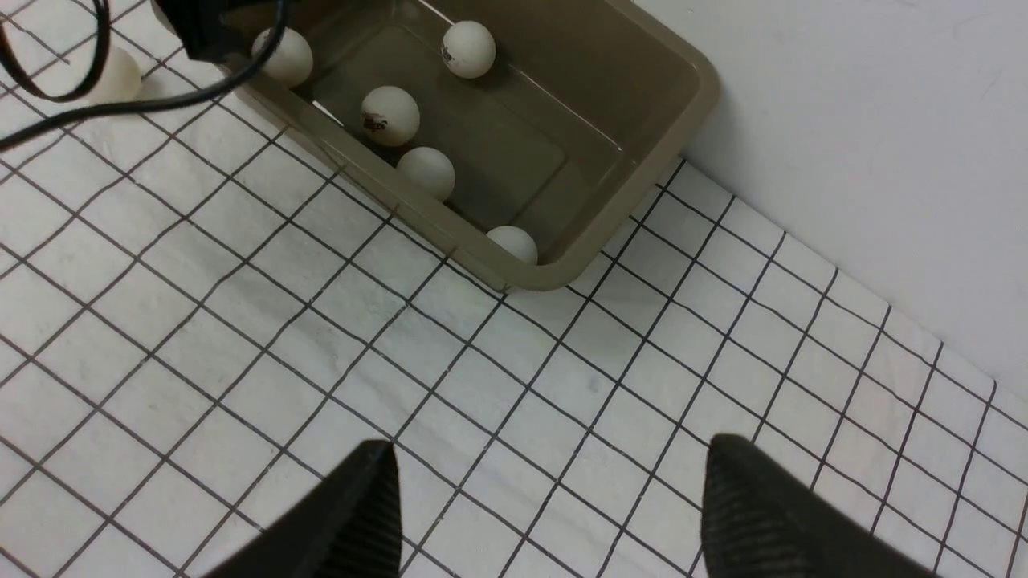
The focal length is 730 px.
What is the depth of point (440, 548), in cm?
42.4
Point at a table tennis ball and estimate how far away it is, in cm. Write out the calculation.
Position in the image: (469, 45)
Endpoints: (442, 50), (495, 50)
Apparent span = 495 - 442 = 53 px
True span ~ 4.0 cm
Depth = focal length * true span / apparent span = 730 * 4.0 / 53 = 55.1 cm
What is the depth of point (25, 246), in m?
0.438
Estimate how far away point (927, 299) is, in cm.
55.1
